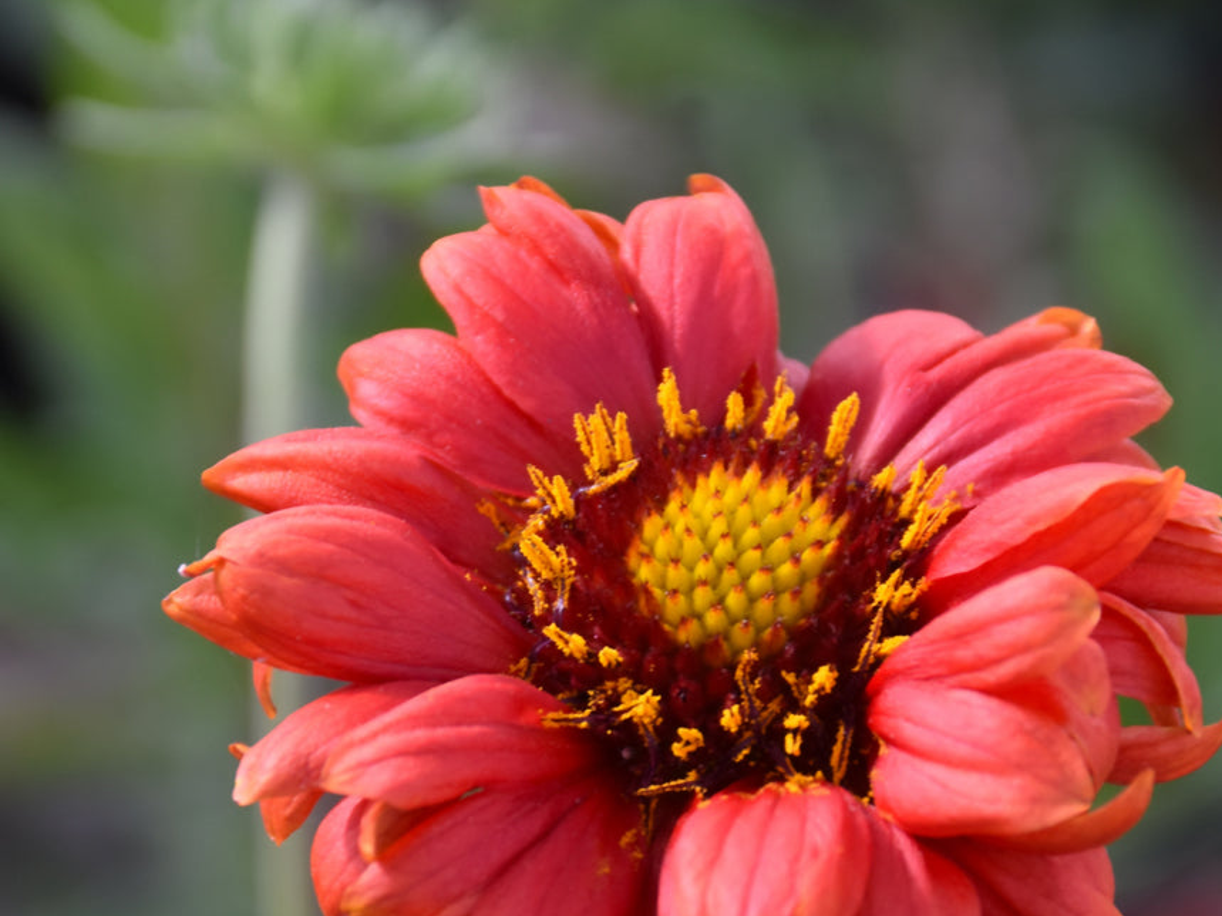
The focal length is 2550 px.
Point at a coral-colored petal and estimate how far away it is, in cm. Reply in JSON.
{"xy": [359, 598], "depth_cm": 15.8}
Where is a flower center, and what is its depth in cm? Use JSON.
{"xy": [721, 593], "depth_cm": 17.5}
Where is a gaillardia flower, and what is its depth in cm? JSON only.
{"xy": [721, 646], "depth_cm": 17.4}
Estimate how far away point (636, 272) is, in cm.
17.8
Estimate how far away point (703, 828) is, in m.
0.15
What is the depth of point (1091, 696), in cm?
14.8
